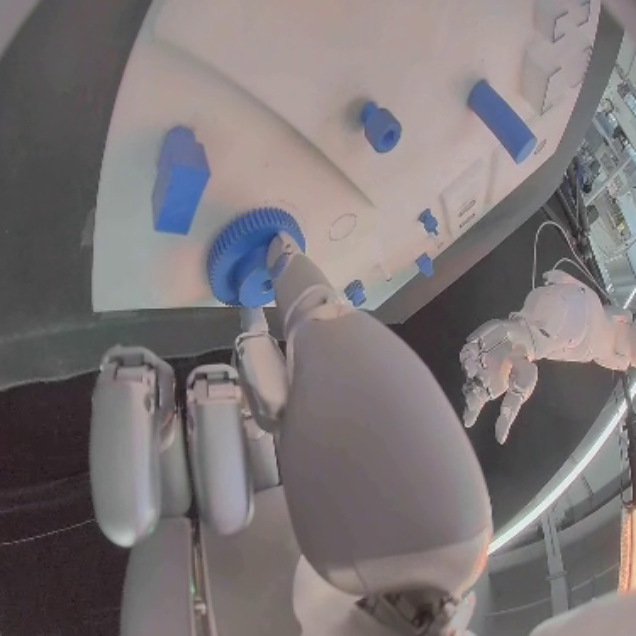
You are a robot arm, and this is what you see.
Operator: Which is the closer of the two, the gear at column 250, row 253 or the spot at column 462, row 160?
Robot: The gear at column 250, row 253
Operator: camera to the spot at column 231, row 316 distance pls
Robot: 18.7 centimeters
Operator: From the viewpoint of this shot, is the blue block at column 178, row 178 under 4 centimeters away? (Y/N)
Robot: N
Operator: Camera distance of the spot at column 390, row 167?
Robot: 11.9 centimeters
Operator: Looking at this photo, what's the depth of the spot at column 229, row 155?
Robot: 8.2 centimeters
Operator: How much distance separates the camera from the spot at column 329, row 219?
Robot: 15.0 centimeters
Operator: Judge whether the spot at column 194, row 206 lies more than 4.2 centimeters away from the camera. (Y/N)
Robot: Y
